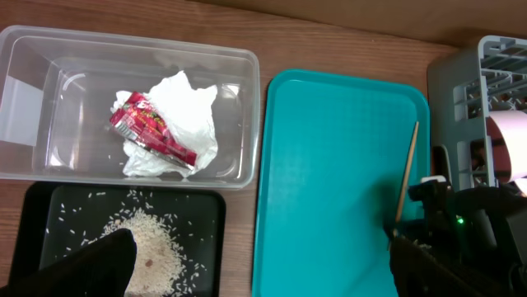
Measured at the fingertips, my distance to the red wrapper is 34.2 centimeters.
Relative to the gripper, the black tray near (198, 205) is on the left.
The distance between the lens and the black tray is 42.3 centimeters.
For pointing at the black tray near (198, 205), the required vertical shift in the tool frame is down.
